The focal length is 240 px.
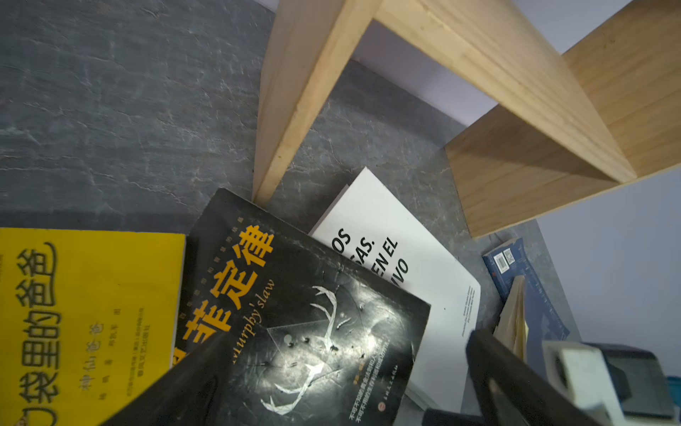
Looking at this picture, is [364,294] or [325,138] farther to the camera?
[325,138]

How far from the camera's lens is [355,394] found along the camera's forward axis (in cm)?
19.2

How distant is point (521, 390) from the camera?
0.067m

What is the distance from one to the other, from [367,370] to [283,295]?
91 millimetres

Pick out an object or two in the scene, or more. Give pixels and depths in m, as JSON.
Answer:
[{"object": "yellow book", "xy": [84, 324], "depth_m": 0.156}]

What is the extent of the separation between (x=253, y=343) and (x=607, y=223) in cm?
74.8

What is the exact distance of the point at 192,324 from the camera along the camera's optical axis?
0.172m

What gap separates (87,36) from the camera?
0.235 meters

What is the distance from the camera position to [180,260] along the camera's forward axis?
0.617 feet

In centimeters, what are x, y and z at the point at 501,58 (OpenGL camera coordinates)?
(9.2, 8.4, -14.1)

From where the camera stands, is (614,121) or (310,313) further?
(614,121)

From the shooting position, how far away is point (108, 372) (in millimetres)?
154

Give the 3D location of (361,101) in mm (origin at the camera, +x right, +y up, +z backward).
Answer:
(30, 181, -428)

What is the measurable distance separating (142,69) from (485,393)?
1.207 ft

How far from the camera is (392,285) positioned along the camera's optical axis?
0.216m

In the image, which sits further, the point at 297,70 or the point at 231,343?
the point at 297,70

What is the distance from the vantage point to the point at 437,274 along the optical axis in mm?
296

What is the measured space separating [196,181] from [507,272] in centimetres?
50.7
